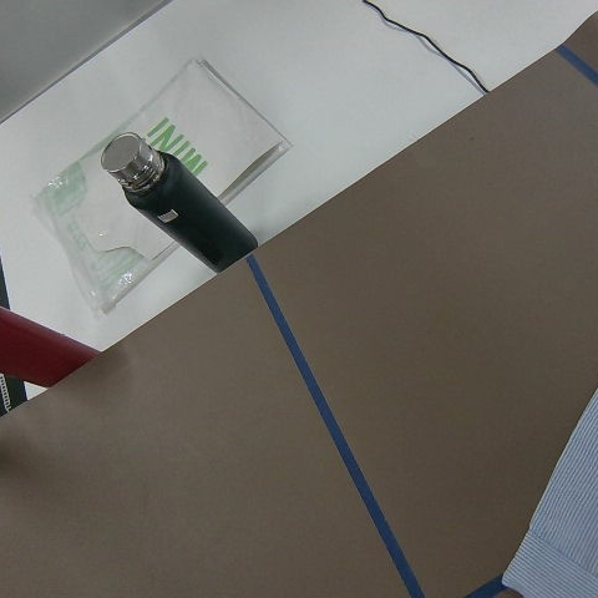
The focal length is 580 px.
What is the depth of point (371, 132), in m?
0.789
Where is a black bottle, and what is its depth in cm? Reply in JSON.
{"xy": [160, 187], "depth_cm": 59.9}
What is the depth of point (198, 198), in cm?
63.9
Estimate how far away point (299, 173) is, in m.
0.802
